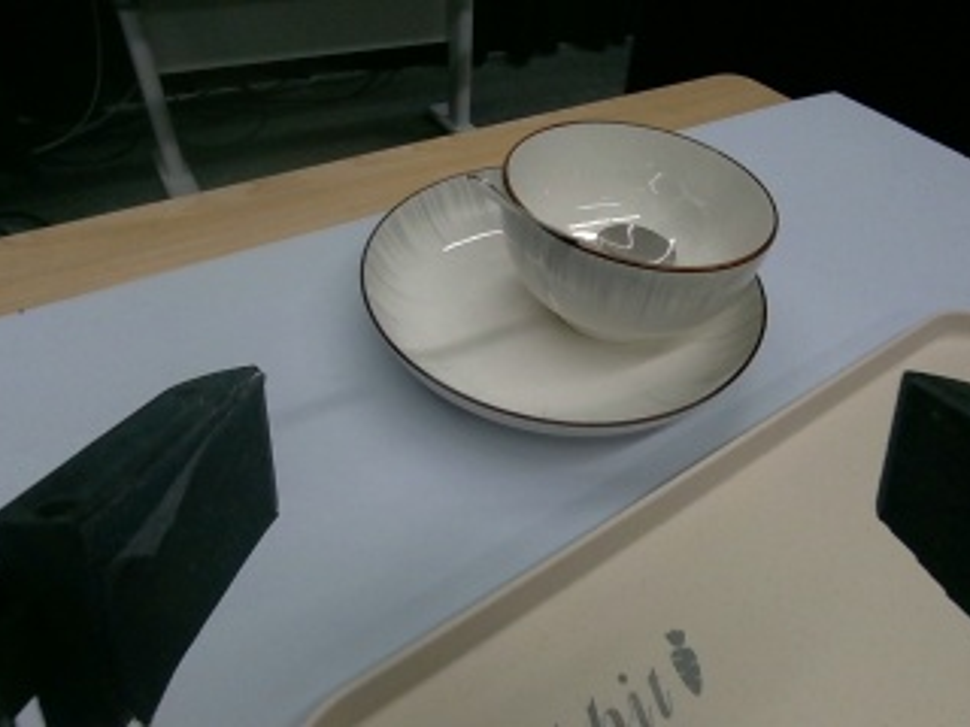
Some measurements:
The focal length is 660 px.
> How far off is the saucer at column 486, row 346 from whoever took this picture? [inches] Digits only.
11.5
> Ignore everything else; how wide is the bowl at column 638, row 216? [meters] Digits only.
0.109
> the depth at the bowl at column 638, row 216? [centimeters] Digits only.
32.0
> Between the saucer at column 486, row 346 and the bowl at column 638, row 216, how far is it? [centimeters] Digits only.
10.1
